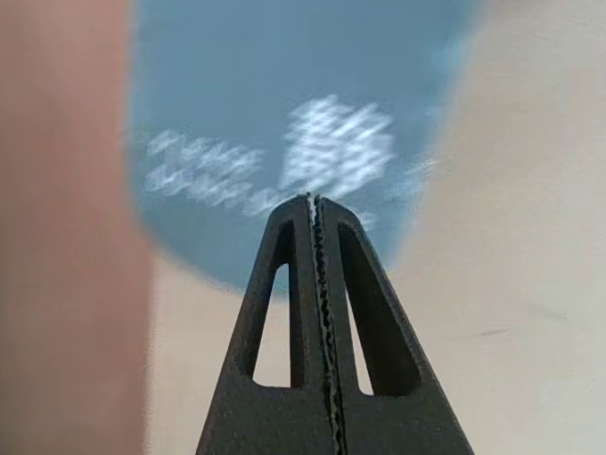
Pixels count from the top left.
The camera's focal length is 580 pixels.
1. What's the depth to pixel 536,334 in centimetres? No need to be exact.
Pixel 536,334 has a depth from the camera of 24 centimetres.
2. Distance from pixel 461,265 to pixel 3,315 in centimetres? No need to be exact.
Measured in 3D, the distance from pixel 3,315 to pixel 461,265 is 55 centimetres.
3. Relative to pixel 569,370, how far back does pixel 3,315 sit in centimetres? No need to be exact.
The additional distance from the camera to pixel 3,315, beyond pixel 569,370, is 36 centimetres.
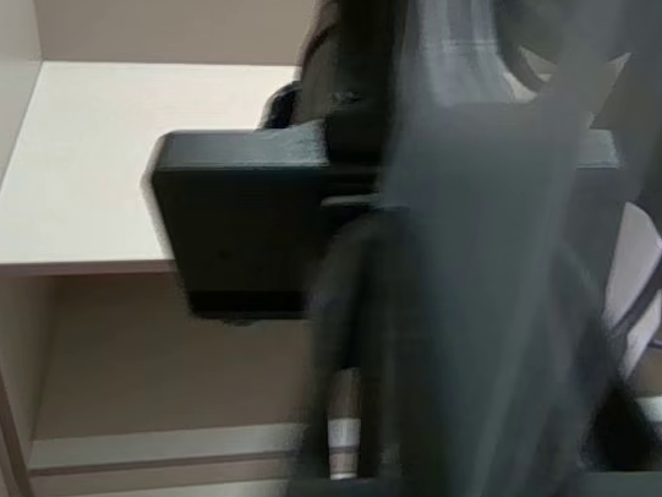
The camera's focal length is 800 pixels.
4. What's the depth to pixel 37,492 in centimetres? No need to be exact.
Pixel 37,492 has a depth from the camera of 106 centimetres.
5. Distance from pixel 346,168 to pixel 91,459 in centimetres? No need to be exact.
Measured in 3D, the distance from pixel 91,459 to pixel 346,168 is 97 centimetres.
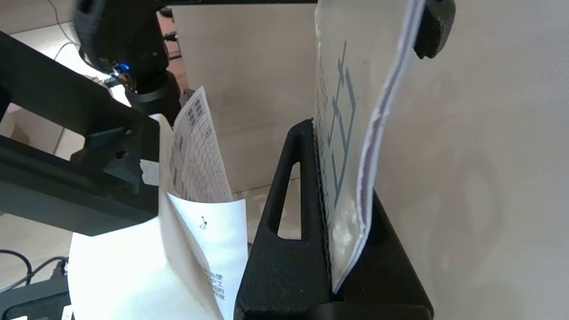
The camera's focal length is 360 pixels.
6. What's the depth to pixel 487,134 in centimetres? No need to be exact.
Pixel 487,134 has a depth from the camera of 40 centimetres.
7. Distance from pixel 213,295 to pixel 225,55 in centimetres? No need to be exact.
Measured in 3D, the distance from pixel 225,55 to pixel 213,295 is 67 centimetres.
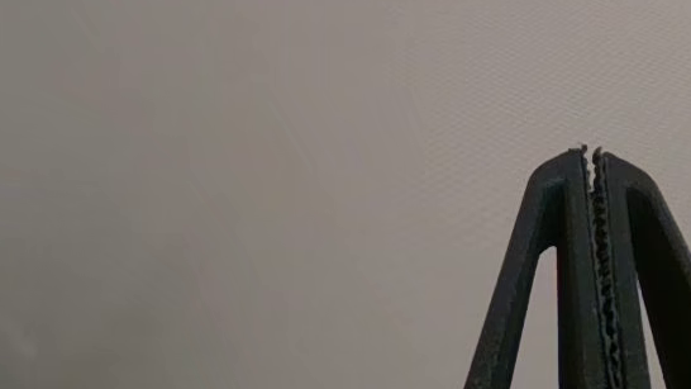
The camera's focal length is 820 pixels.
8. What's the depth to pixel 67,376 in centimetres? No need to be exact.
Pixel 67,376 has a depth from the camera of 64 centimetres.
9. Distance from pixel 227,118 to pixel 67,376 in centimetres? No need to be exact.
Measured in 3D, the distance from pixel 67,376 to pixel 227,118 is 27 centimetres.
